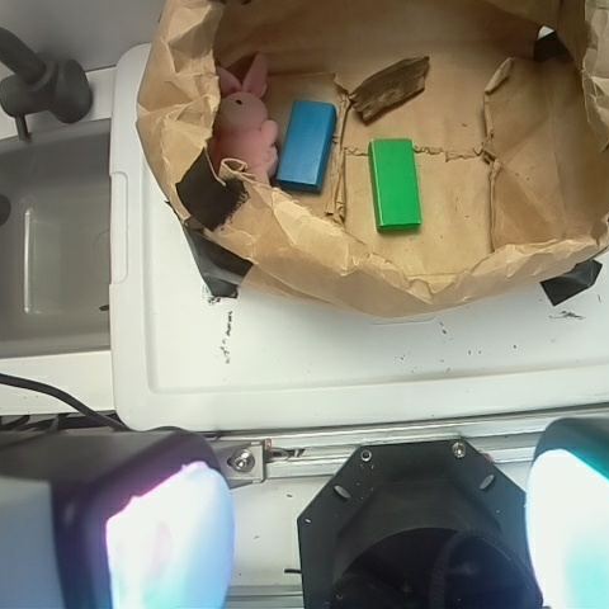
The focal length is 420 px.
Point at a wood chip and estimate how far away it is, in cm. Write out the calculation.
Position in the image: (390, 88)
Edge pixels: (383, 69), (403, 103)
Size in pixels = √((403 − 383)² + (103 − 69)²) = 39 px
Real size ≈ 2.7 cm
Depth = focal length × real size ÷ size in pixels = 420 × 2.7 ÷ 39 = 29.1 cm
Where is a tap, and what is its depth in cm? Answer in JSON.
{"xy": [34, 83], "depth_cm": 27.9}
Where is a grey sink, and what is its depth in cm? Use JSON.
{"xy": [39, 253], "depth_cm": 31.8}
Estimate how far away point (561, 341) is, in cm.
28.6
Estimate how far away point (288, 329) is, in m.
0.292
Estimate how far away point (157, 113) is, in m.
0.199
